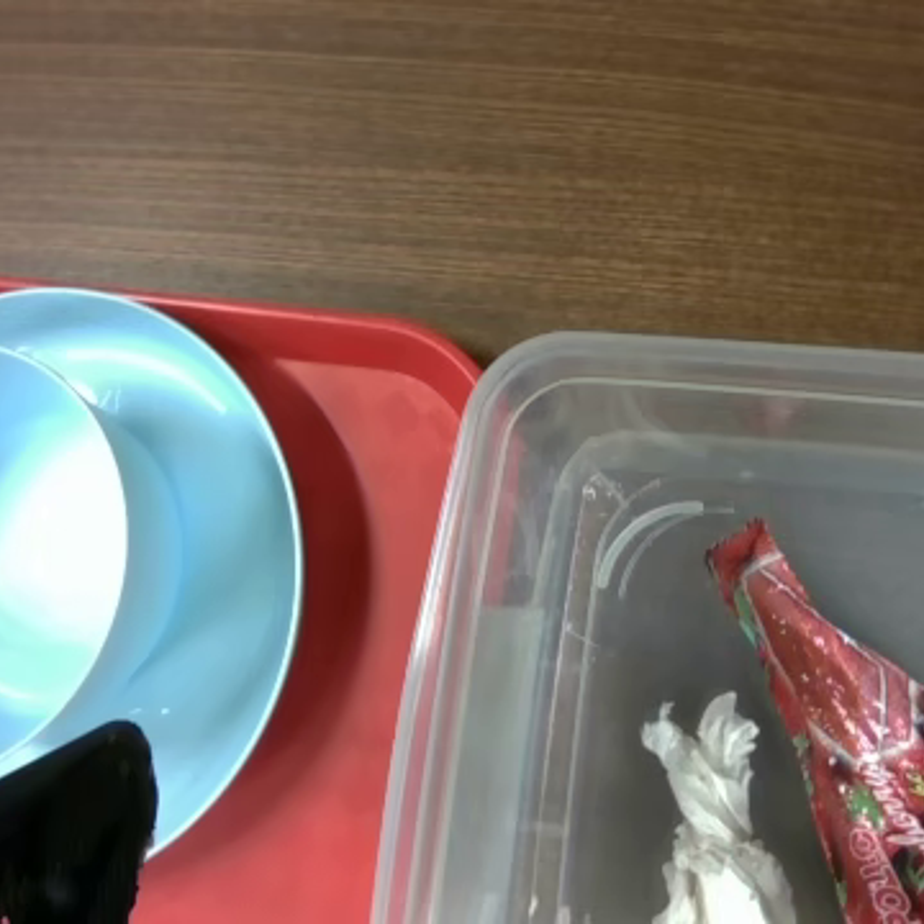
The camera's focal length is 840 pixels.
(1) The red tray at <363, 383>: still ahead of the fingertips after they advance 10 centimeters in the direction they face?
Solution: Yes.
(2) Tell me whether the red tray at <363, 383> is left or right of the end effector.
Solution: Looks like left.
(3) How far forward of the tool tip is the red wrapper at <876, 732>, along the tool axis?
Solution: 9.3 centimeters or so.
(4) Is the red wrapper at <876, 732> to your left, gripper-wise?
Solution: No.
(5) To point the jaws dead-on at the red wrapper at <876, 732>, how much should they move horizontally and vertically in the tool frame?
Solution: Shift 8.3 centimeters to the right and 8.1 centimeters down.
